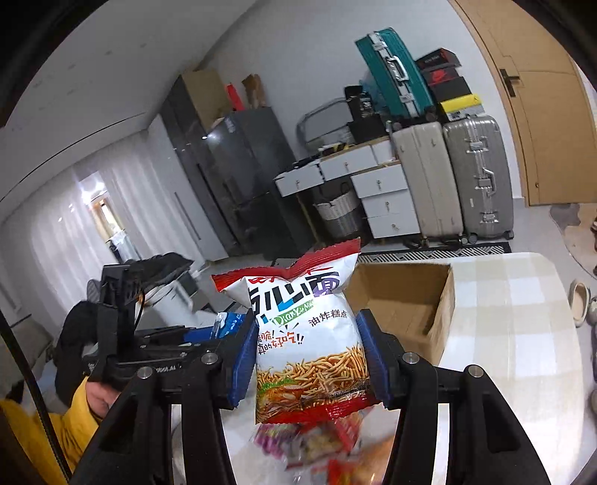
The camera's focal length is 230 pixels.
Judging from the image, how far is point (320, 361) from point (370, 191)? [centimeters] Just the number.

163

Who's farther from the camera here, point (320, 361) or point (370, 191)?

point (370, 191)

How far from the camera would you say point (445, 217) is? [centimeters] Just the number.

135

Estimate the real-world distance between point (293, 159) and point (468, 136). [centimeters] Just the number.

173

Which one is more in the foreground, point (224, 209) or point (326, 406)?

point (326, 406)

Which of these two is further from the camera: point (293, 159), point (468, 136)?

point (293, 159)

